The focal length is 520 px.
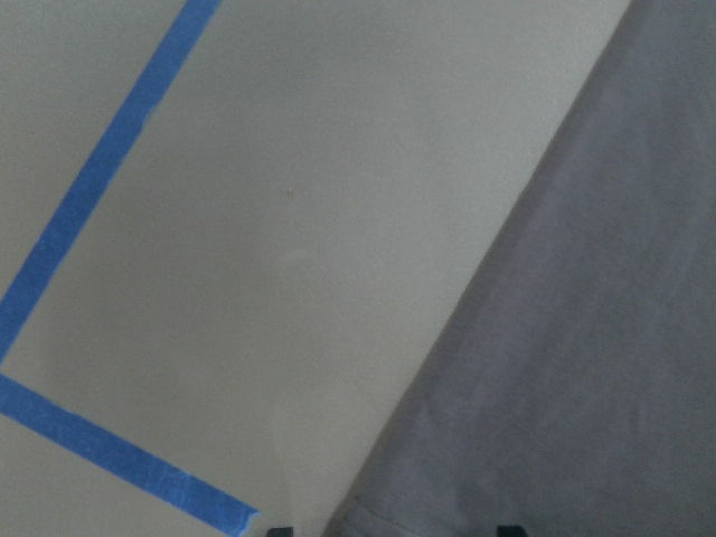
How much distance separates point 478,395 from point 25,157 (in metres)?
0.165

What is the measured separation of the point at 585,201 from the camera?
0.572 feet

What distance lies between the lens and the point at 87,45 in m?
0.174

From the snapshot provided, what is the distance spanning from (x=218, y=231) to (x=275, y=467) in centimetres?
7.6

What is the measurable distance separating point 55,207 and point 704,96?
22.2 centimetres

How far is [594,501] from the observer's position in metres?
0.163

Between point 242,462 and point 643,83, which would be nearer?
point 242,462

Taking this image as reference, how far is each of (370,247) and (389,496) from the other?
3.06 inches

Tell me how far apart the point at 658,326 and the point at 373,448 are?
0.332ft

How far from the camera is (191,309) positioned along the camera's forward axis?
16.5 cm

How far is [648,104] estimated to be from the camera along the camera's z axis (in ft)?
0.589

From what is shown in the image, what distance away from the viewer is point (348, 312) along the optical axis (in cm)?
16.7

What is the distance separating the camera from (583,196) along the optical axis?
17.5 centimetres

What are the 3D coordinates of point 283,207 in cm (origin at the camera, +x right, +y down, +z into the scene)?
(-2.5, -2.1, 17.0)

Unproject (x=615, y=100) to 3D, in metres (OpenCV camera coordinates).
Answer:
(0.089, -0.059, 0.179)

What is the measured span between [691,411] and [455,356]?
79 mm

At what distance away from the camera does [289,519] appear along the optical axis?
0.158m

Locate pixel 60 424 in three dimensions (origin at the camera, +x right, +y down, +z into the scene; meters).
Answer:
(-0.091, 0.047, 0.159)

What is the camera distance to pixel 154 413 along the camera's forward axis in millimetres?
161
